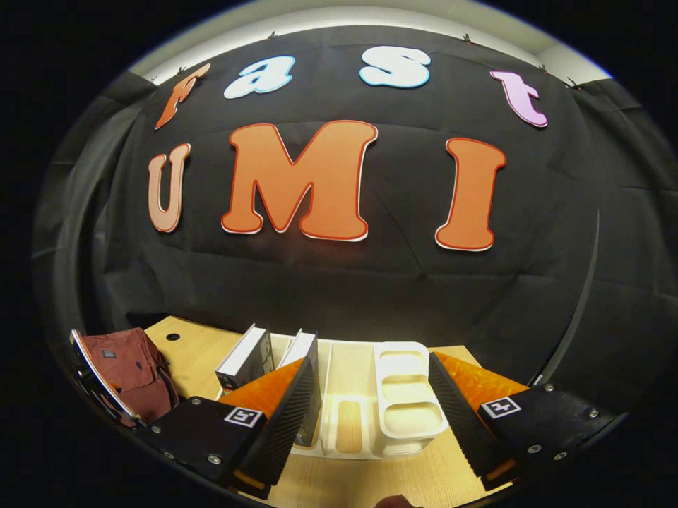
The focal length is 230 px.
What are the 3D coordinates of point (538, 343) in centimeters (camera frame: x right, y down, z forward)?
(69.7, 36.0, 51.8)

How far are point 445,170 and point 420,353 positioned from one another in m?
0.424

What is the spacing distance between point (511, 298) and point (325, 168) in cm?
61.9

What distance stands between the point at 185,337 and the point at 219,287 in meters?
0.264

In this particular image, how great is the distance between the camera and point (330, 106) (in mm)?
444

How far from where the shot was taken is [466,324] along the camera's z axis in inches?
21.90

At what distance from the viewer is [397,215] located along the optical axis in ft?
1.512

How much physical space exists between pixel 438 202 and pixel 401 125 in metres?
0.218

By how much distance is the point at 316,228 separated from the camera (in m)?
0.487

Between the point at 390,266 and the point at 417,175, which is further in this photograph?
the point at 390,266

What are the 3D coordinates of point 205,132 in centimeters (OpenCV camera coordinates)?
(-38.5, -38.5, 47.8)

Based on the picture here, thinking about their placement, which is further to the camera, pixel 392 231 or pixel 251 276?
pixel 251 276

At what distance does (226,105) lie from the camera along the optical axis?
0.469 meters

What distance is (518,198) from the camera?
1.386ft

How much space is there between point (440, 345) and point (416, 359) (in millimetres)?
343

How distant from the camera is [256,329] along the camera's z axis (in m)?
0.350

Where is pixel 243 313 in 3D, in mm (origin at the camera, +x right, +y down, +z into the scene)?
(-286, 196, 616)

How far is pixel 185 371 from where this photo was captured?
42.1 centimetres

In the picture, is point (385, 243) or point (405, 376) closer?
point (405, 376)

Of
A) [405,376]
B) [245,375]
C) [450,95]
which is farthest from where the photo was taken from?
[450,95]

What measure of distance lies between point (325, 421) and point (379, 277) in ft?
1.249

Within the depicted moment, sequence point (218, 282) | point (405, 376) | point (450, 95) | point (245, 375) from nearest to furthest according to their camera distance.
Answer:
point (245, 375) < point (405, 376) < point (450, 95) < point (218, 282)

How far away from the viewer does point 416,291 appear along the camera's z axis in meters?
0.525
